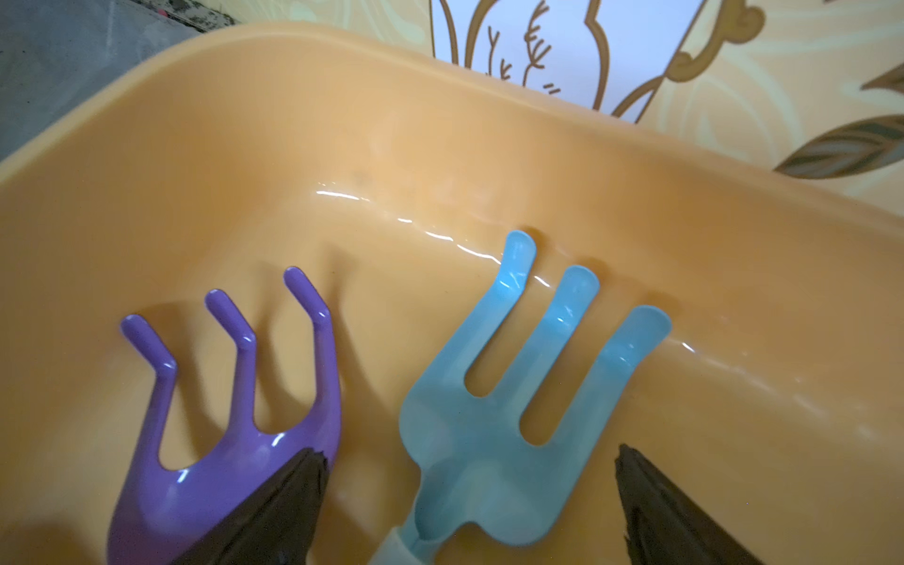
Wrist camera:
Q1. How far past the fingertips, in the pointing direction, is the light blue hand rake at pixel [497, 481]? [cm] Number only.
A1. 0.9

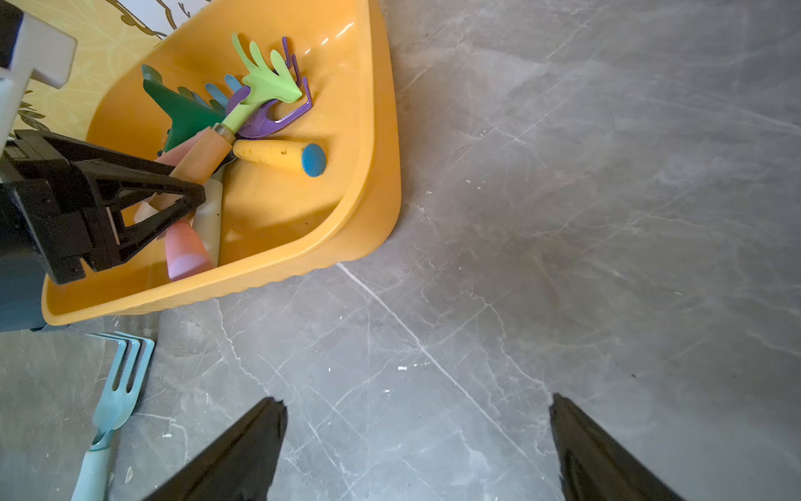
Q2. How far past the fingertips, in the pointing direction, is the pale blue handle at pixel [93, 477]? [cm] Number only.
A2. 8.3

